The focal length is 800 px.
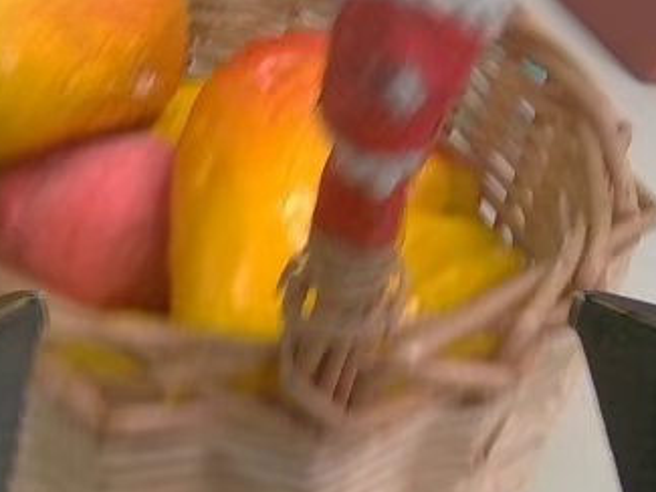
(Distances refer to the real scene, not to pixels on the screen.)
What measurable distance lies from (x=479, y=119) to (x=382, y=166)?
165 mm

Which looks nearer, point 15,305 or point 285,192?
point 15,305

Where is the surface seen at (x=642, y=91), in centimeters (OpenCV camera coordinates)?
(18.9, -9.3, 49.6)

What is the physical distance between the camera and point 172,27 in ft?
0.747

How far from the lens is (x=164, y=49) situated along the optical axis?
22.4 centimetres

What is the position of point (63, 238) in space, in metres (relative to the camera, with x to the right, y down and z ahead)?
(-0.064, -0.002, 0.189)

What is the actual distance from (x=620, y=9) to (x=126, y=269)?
1.407 ft

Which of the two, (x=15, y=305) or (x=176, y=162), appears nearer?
(x=15, y=305)

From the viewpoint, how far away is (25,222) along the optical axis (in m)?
0.190

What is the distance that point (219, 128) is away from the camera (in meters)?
0.196

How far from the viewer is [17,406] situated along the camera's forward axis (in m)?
0.089

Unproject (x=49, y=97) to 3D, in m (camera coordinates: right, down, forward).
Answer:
(-0.069, -0.037, 0.192)

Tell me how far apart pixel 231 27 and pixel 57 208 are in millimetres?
108

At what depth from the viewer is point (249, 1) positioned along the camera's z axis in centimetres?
26.9

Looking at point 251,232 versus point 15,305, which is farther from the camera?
point 251,232

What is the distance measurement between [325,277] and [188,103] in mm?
140

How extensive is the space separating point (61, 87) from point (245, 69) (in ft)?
0.157

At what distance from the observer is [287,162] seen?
0.614 ft

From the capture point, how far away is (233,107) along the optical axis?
19.9 cm

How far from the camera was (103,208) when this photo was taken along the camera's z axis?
0.193 metres

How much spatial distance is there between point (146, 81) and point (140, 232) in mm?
48
